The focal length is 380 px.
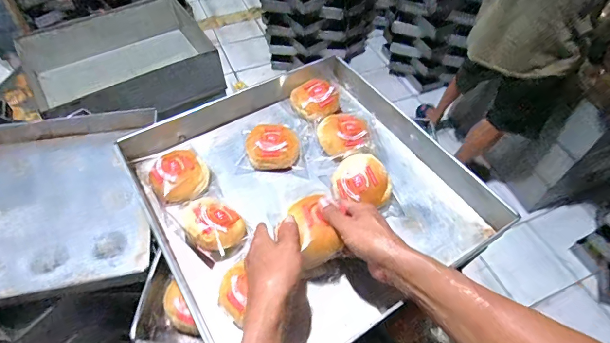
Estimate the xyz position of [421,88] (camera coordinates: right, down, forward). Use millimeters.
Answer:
(672, -479, 2165)

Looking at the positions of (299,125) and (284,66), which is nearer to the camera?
(299,125)

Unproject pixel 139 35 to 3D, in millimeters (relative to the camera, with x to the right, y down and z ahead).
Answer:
(-751, -617, 1710)

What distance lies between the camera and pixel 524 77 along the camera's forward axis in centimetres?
127.6

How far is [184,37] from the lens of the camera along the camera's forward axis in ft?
5.86

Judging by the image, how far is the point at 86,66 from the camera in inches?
62.69

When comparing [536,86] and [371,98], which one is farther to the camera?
[536,86]

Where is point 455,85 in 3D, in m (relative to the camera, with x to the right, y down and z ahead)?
(0.769, -0.442, 1.931)

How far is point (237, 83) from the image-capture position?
2189 millimetres

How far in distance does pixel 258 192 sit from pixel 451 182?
32.1 cm

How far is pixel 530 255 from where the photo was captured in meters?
1.46

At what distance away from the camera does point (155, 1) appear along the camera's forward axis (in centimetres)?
172.2

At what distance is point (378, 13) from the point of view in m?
2.28

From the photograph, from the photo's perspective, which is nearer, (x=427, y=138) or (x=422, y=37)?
(x=427, y=138)

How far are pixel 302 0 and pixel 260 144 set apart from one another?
156.6 centimetres

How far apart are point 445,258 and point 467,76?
5.057 feet

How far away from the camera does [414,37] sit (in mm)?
2037

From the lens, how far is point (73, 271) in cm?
77.0

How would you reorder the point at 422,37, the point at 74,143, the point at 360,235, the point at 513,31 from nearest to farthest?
the point at 360,235
the point at 74,143
the point at 513,31
the point at 422,37

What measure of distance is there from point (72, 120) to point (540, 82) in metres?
1.45

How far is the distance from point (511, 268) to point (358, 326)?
1.25 meters

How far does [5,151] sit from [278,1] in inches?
60.15

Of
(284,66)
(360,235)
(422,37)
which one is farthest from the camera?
(284,66)
